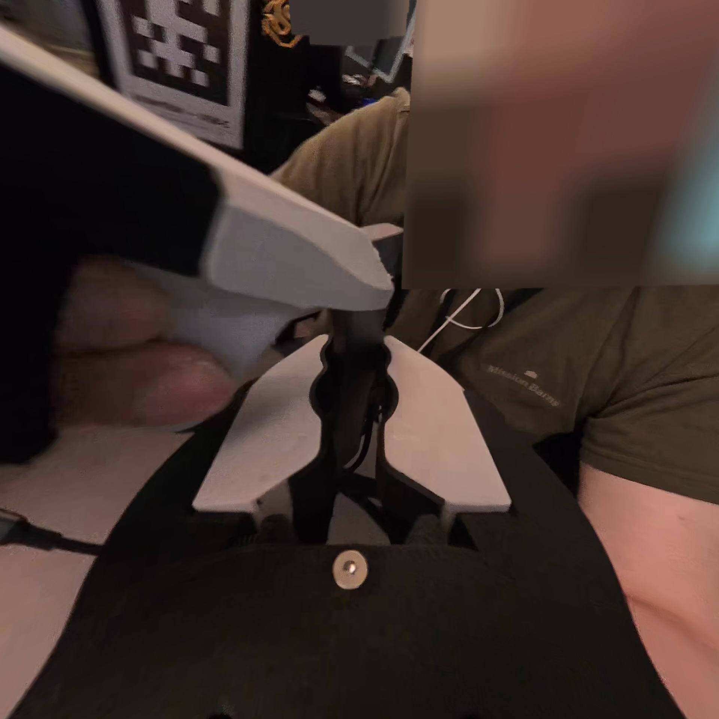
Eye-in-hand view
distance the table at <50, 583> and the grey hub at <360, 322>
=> approx 24.5 cm
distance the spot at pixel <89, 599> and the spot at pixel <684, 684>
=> approx 30.0 cm
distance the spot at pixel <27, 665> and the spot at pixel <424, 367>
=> approx 25.6 cm
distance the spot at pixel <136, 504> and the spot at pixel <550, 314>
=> approx 32.7 cm
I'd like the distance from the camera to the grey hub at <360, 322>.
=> The camera is 10.0 cm from the grey hub at <360, 322>.
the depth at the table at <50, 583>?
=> Looks like 17.8 cm.
